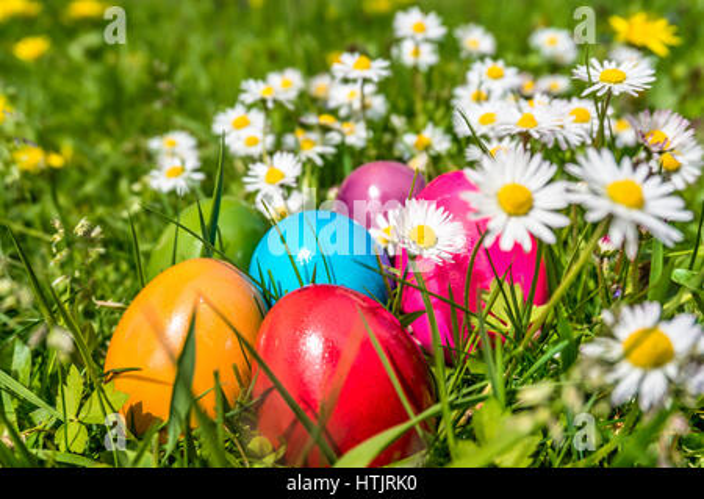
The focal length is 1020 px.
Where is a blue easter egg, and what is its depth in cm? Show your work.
Location: (318, 255)
Edges: (254, 252), (387, 258)
Apparent size = √((387 - 254)² + (258 - 252)²) = 133 px
Actual size ≈ 4.1 cm
Distance from the camera = focal length · actual size / apparent size = 1020 · 4.1 / 133 = 31.4 cm
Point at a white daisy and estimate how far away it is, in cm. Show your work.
Location: (626, 199)
Edges: (568, 165), (681, 236)
Apparent size = √((681 - 568)² + (236 - 165)²) = 133 px
Actual size ≈ 3.0 cm
Distance from the camera = focal length · actual size / apparent size = 1020 · 3.0 / 133 = 23.0 cm
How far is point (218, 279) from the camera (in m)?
0.284
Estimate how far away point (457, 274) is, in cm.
29.6
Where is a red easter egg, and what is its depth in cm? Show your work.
Location: (337, 374)
Edges: (277, 302), (407, 455)
Apparent size = √((407 - 277)² + (455 - 302)²) = 201 px
Actual size ≈ 5.1 cm
Distance from the camera = focal length · actual size / apparent size = 1020 · 5.1 / 201 = 25.9 cm
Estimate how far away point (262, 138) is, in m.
0.399
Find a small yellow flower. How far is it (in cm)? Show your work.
Location: (645, 32)
Edges: (609, 22), (679, 41)
Apparent size = √((679 - 609)² + (41 - 22)²) = 73 px
Actual size ≈ 3.3 cm
Distance from the camera = focal length · actual size / apparent size = 1020 · 3.3 / 73 = 46.1 cm
